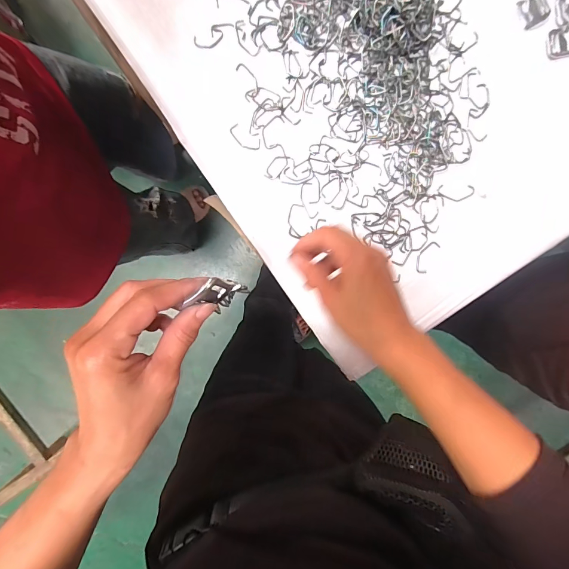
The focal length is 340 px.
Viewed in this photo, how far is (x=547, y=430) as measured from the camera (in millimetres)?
1246

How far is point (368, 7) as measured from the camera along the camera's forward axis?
14.41 inches

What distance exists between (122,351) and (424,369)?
0.665ft

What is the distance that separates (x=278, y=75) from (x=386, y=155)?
0.150 meters

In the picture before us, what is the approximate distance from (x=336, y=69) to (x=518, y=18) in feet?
0.706

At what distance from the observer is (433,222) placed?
0.408 m

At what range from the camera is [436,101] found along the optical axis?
39.1cm

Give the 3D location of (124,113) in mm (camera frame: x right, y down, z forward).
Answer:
(-294, -315, 630)

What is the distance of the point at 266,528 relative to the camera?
0.851 feet

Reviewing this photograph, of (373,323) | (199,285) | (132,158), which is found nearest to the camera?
(199,285)

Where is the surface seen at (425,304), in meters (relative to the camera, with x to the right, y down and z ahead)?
(0.169, 0.024, 0.411)

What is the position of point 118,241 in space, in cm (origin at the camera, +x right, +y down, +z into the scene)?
(-21.7, -5.6, 44.7)

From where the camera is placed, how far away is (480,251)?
41.1cm

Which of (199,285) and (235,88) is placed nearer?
(199,285)

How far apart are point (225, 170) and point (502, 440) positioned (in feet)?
1.161

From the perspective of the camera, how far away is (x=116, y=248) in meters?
0.446

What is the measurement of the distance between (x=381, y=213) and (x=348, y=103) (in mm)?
130

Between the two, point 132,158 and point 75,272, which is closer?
point 75,272

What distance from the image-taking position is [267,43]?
0.377 metres

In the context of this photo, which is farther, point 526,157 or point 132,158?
point 132,158

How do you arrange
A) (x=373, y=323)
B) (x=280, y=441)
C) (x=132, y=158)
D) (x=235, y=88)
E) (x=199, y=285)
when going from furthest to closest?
1. (x=132, y=158)
2. (x=235, y=88)
3. (x=280, y=441)
4. (x=373, y=323)
5. (x=199, y=285)

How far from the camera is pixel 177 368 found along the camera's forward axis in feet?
0.711

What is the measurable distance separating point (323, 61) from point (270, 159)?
0.402 ft
